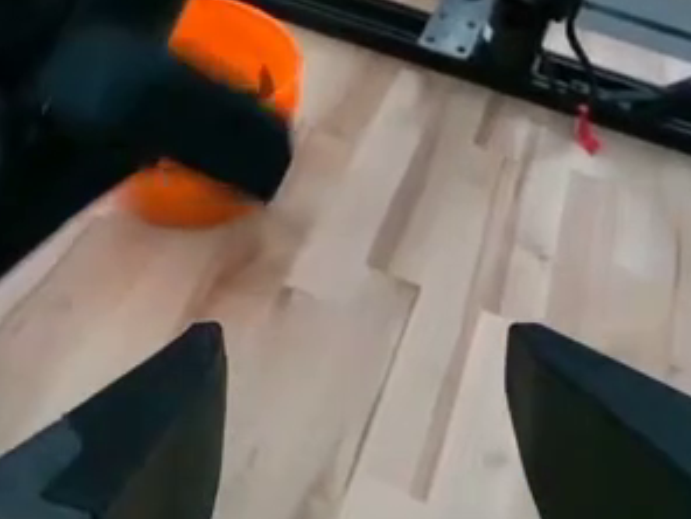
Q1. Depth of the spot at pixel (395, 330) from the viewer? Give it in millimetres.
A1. 511 mm

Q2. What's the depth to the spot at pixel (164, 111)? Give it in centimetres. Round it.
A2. 17 cm

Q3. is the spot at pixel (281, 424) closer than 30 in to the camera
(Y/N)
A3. Y

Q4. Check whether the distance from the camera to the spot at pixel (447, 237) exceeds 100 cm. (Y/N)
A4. N

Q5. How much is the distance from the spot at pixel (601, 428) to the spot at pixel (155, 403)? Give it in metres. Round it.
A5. 0.05 m

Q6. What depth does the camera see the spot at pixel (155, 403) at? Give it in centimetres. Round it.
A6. 8 cm

